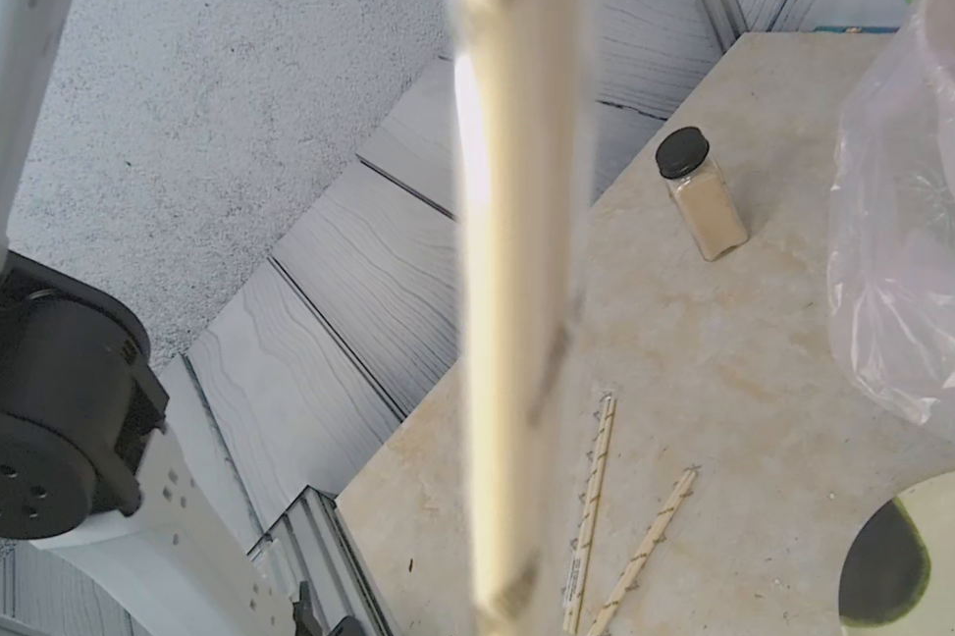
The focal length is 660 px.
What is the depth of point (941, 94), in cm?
23.1
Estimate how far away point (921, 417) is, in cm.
24.0
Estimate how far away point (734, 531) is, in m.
0.447
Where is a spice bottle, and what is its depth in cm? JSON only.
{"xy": [696, 183], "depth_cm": 53.9}
